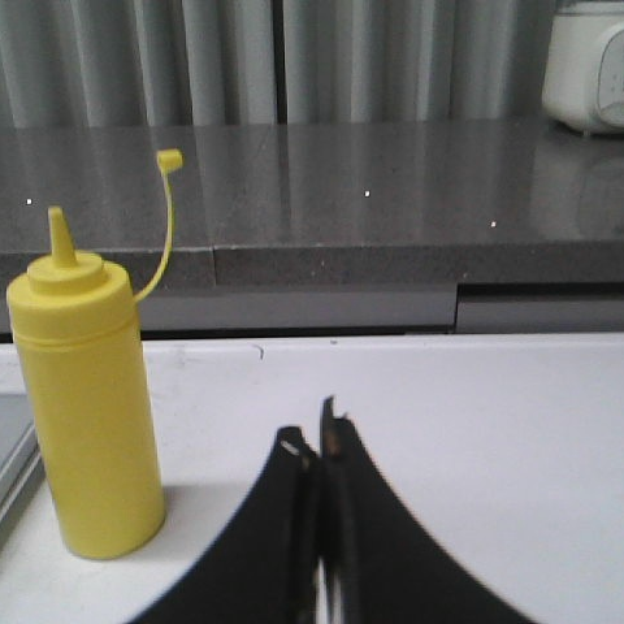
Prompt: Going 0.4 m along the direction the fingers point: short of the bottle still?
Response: No

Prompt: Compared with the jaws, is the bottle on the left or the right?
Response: I'm going with left.

